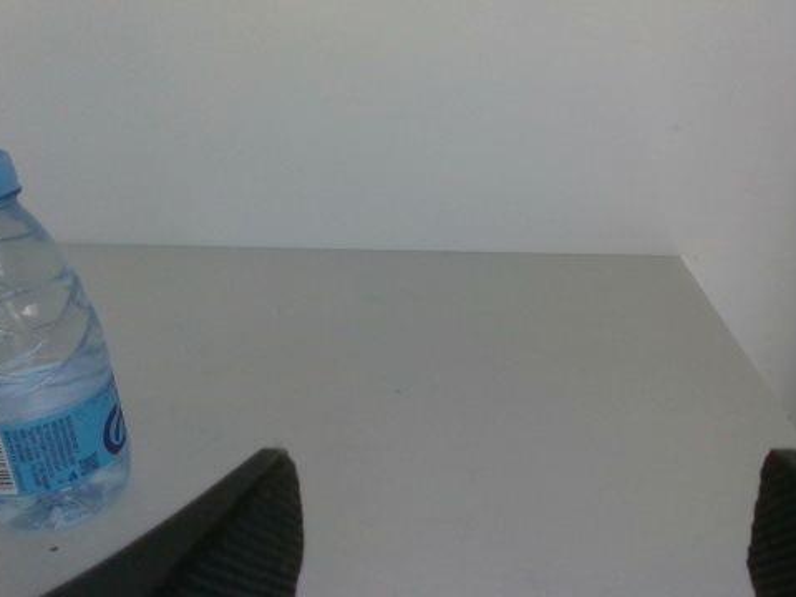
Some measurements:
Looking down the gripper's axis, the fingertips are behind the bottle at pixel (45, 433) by 171 mm.
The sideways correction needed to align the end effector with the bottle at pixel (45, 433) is 191 mm left.
